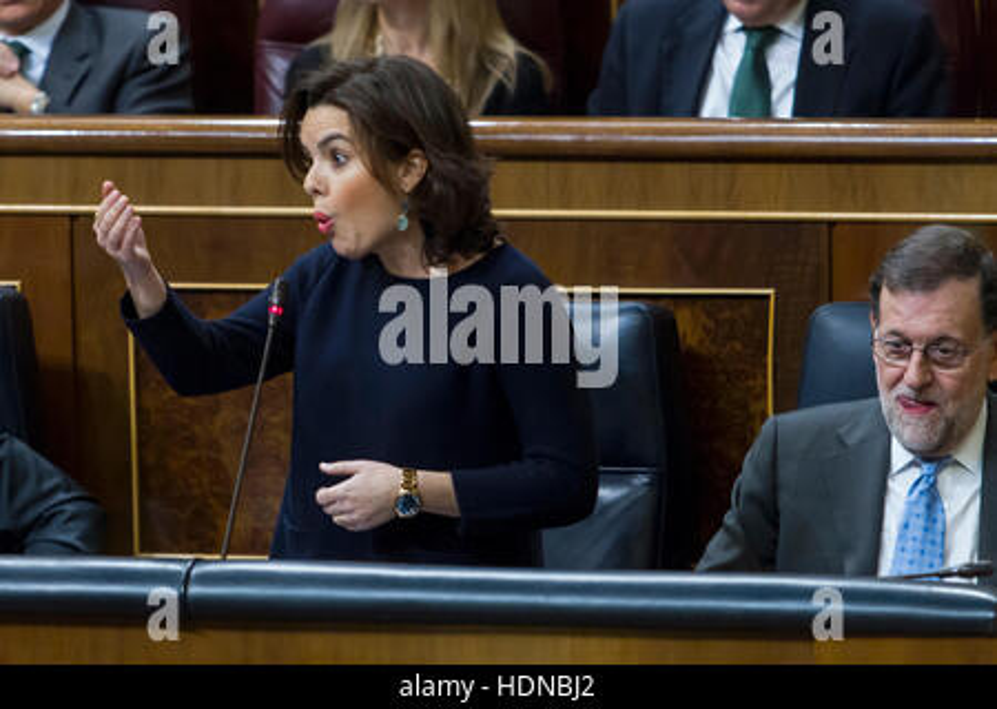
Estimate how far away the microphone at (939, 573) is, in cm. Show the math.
Edges: (889, 579), (992, 564)
Actual size across the view: about 11.4 cm
Apparent size = sqrt((992 - 889)^2 + (579 - 564)^2) = 104 px
Focal length: about 11460 px
Distance = focal length * actual size / apparent size = 11460 * 11.4 / 104 = 1256.2 cm
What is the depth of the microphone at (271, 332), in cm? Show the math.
Edges: (280, 278), (227, 558)
Actual size across the view: about 32.3 cm
Apparent size = sqrt((280 - 227)^2 + (558 - 278)^2) = 285 px
Distance = focal length * actual size / apparent size = 11460 * 32.3 / 285 = 1298.8 cm
